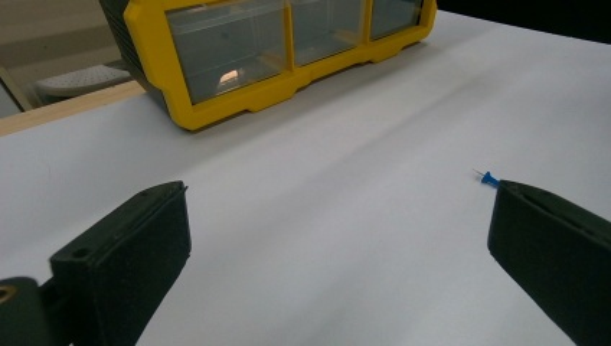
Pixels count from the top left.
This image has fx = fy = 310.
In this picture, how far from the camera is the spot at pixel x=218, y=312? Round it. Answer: 7 inches
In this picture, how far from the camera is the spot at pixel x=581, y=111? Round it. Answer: 12 inches
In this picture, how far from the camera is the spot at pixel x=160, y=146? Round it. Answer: 11 inches
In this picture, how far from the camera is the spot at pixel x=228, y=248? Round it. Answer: 8 inches
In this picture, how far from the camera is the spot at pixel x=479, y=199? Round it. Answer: 9 inches
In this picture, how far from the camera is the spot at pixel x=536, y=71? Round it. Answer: 15 inches
